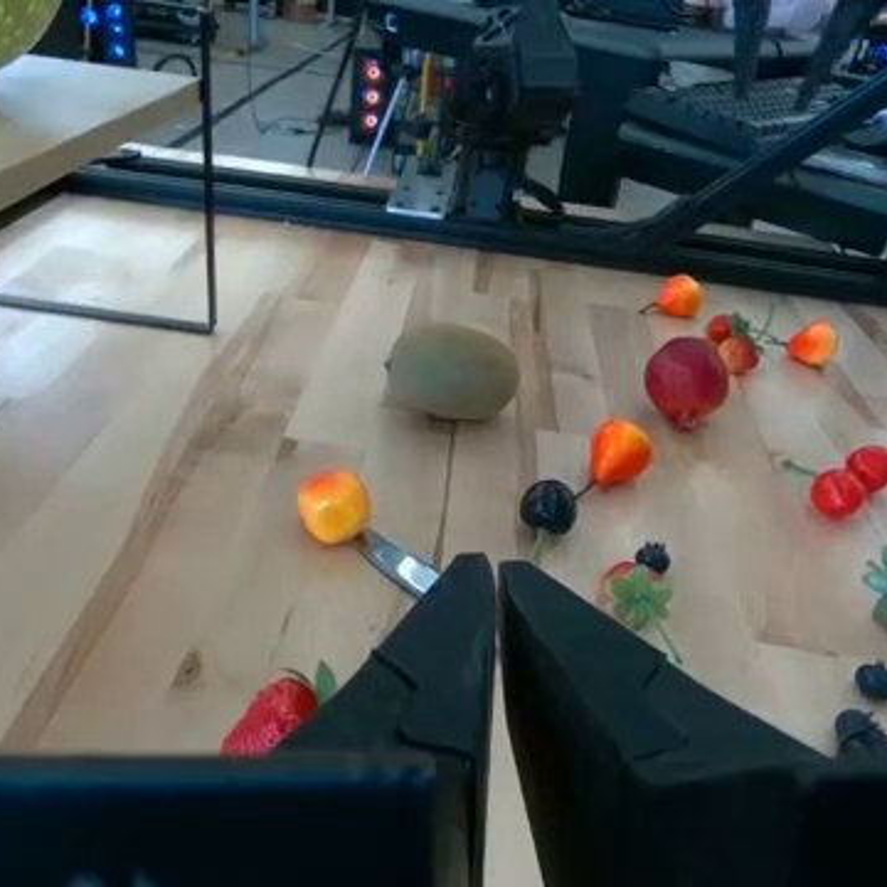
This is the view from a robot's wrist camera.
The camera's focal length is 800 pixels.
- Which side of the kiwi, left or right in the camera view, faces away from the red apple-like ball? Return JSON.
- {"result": "left"}
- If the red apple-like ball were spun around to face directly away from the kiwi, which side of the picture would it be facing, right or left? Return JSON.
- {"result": "right"}
